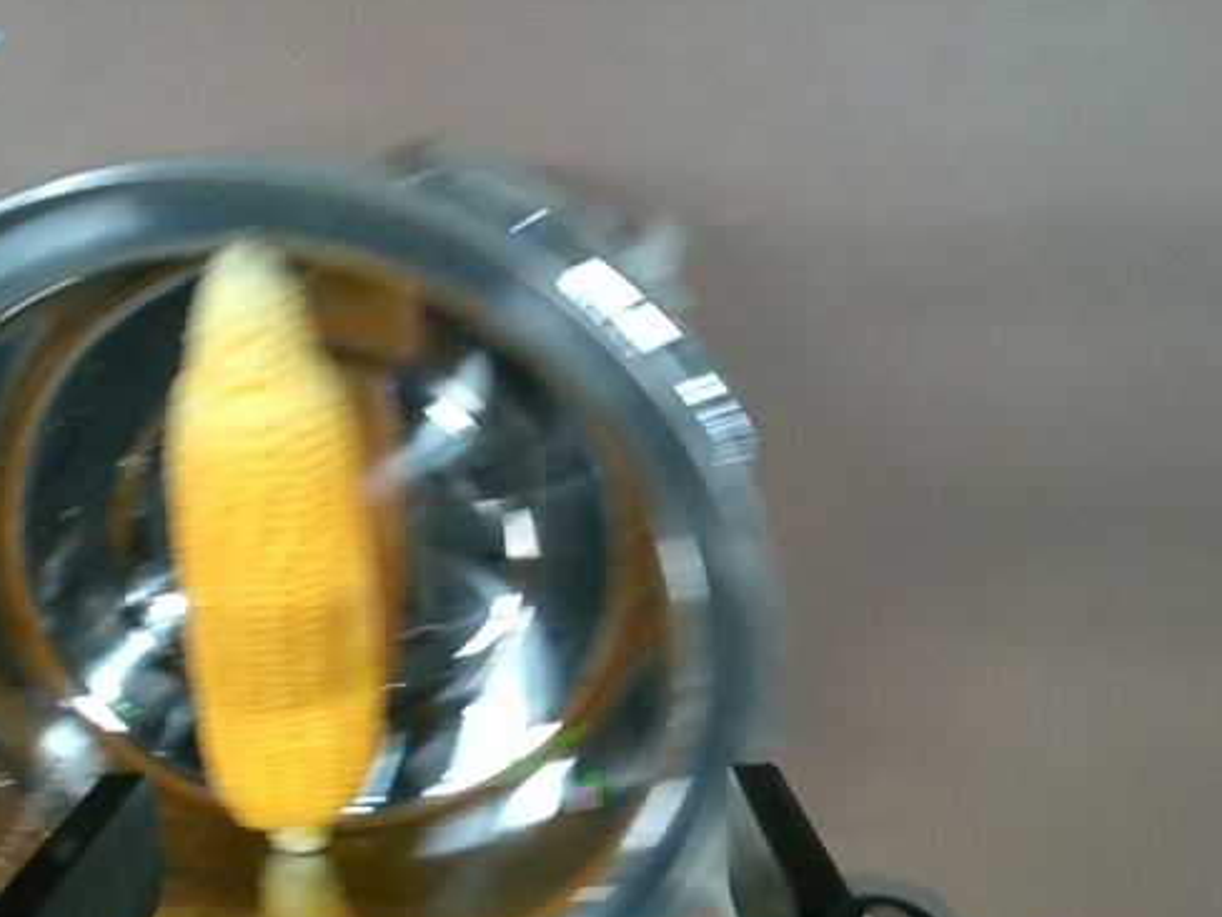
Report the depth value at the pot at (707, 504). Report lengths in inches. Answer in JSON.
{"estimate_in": 8.7}
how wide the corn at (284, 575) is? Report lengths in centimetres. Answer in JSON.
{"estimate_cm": 5.0}
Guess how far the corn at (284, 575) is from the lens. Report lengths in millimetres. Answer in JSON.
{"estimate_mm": 241}
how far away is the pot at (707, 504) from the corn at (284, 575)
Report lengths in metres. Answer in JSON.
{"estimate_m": 0.105}
